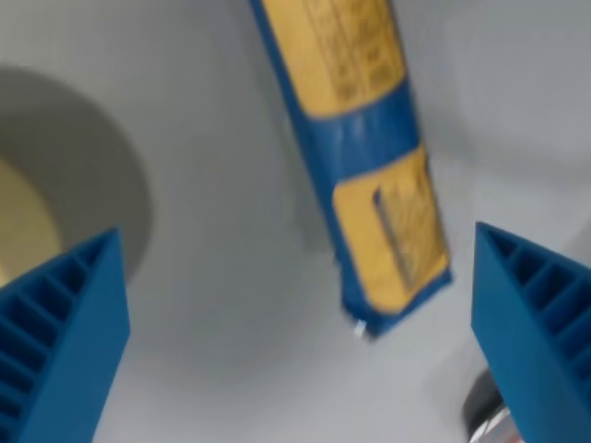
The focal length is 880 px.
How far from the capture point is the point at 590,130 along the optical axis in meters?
0.297

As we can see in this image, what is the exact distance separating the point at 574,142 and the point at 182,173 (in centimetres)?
13.3

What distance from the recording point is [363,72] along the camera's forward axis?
25.9 centimetres

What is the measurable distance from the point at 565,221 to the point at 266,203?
0.105m

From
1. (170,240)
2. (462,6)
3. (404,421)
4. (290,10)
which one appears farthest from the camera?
(404,421)

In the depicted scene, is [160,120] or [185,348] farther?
[185,348]

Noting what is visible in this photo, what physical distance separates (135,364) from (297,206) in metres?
0.088

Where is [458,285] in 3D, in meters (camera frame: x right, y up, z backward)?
(0.059, -0.023, -0.319)

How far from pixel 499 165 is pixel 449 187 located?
18 mm

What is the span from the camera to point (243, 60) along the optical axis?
287 mm

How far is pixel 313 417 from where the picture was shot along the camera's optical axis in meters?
0.341

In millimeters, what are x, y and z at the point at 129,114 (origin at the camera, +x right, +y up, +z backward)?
(-55, 35, -294)

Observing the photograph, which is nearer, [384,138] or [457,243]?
[384,138]

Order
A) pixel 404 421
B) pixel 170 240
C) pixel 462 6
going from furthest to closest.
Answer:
pixel 404 421, pixel 170 240, pixel 462 6

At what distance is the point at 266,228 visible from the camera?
31.0 cm

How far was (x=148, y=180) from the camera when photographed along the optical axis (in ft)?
0.993

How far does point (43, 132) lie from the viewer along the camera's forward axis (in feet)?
0.972

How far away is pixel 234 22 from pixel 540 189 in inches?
4.65

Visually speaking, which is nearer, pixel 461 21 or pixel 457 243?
pixel 461 21

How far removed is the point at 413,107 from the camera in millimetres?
275

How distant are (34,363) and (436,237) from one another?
0.188 meters

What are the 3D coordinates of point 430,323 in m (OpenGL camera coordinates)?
(0.050, -0.038, -0.325)

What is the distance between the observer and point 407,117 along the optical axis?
27.0 cm
